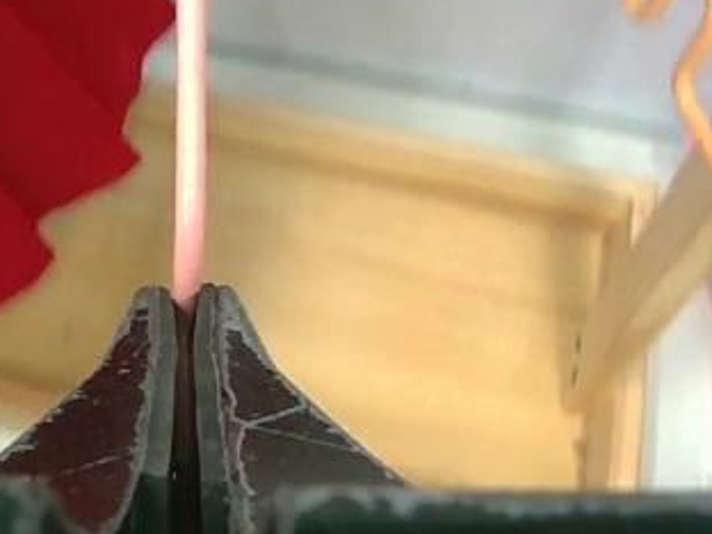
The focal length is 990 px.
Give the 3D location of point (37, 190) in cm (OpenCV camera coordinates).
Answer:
(-16.2, -3.8, 48.3)

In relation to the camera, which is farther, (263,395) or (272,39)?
(272,39)

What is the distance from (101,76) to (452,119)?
0.288 meters

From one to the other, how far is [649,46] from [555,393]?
0.235 metres

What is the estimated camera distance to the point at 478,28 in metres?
0.677

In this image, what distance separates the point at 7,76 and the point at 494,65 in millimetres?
387

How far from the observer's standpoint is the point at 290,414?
0.311 feet

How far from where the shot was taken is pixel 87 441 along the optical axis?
0.085 m

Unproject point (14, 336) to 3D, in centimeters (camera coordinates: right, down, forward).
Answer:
(-21.2, 4.4, 59.4)

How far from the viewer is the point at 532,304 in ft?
2.091

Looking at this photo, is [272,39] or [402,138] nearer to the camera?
[402,138]

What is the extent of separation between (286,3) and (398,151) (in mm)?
136

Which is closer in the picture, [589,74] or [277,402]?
[277,402]

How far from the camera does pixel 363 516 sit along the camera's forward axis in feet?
0.115

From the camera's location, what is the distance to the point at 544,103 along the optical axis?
72.0 centimetres

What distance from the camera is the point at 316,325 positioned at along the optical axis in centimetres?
61.8

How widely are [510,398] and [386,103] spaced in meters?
0.229

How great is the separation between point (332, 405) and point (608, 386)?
0.503 feet

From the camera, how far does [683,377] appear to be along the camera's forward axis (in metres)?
0.624

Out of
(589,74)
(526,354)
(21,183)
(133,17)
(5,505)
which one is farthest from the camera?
(589,74)

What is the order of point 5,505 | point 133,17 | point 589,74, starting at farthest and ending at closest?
point 589,74, point 133,17, point 5,505

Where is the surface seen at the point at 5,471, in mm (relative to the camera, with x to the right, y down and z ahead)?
(-29, 17, 78)

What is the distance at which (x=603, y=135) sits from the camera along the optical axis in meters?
0.710
